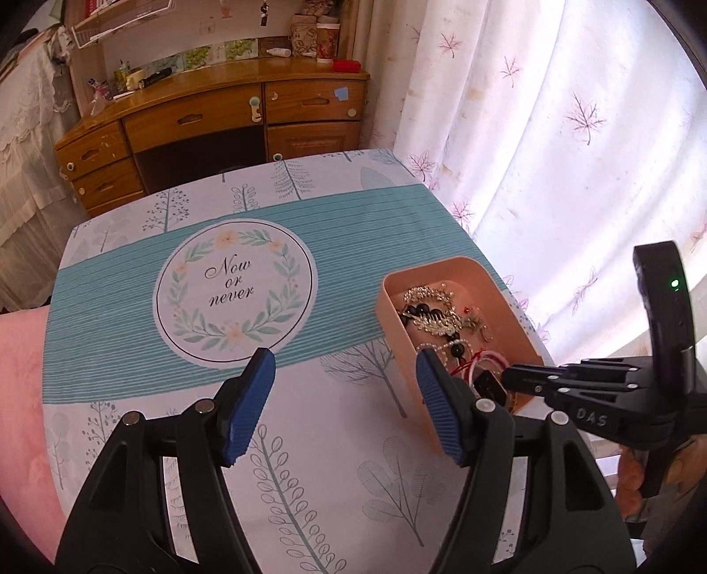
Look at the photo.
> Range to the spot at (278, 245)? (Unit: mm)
334 millimetres
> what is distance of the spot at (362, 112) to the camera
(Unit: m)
0.834 metres
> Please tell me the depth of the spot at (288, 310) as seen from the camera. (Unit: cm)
28.3 centimetres
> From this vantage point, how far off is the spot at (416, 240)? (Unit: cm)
36.2 centimetres
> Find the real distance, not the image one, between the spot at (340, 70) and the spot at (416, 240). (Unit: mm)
725 millimetres
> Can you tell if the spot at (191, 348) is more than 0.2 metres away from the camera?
yep
